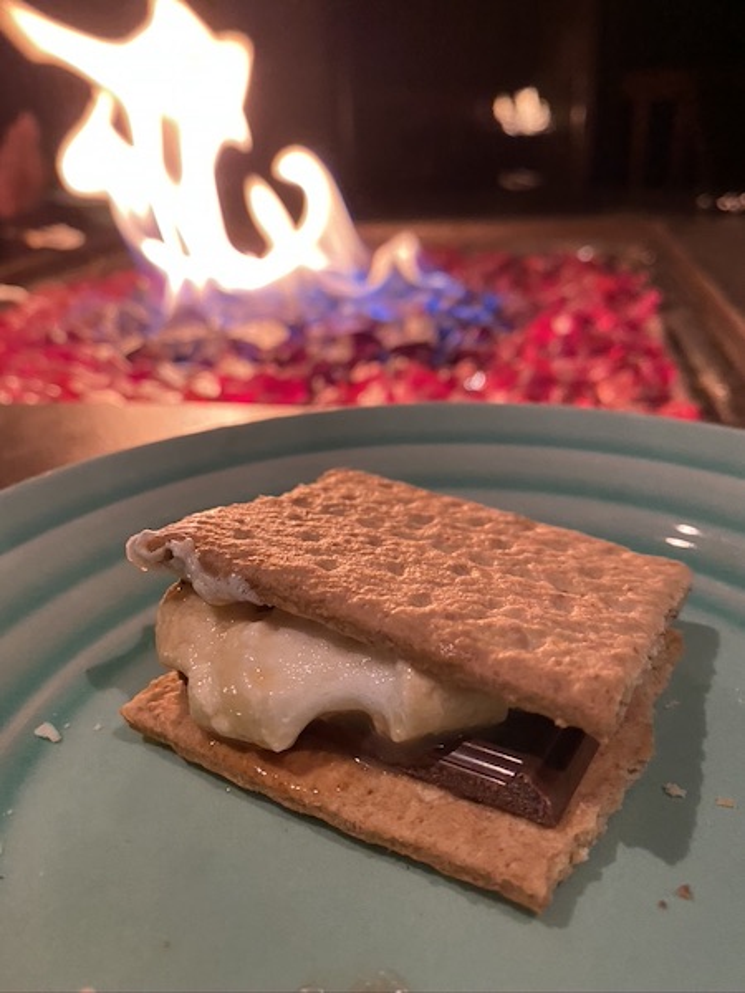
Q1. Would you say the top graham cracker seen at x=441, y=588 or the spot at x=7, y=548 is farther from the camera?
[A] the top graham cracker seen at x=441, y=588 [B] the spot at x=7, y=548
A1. B

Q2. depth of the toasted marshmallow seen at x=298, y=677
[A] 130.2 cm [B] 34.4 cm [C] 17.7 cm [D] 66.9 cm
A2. C

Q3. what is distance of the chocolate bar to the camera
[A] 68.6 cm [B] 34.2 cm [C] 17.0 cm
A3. C

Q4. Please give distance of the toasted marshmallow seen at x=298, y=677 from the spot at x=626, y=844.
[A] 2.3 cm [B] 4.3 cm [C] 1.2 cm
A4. B

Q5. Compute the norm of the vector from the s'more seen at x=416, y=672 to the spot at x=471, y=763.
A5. 1.2 cm

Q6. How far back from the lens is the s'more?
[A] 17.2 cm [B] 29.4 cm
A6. A

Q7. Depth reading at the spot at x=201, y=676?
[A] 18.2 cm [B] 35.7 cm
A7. A

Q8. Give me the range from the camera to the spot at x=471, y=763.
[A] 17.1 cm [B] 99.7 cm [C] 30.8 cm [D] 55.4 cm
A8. A

